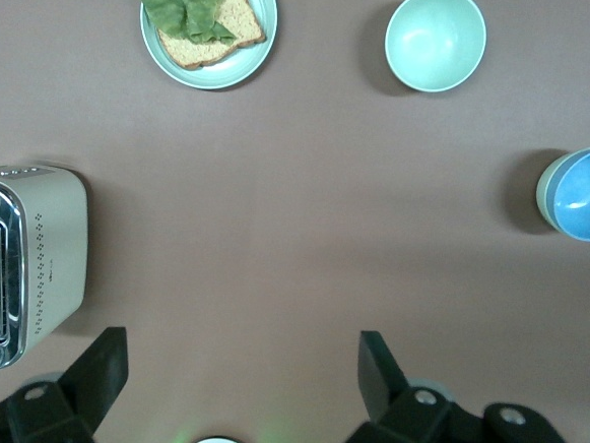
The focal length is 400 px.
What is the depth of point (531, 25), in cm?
57.1
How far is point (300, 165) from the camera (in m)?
0.618
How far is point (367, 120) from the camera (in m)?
0.603
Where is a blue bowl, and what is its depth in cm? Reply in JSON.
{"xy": [575, 195], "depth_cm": 57.1}
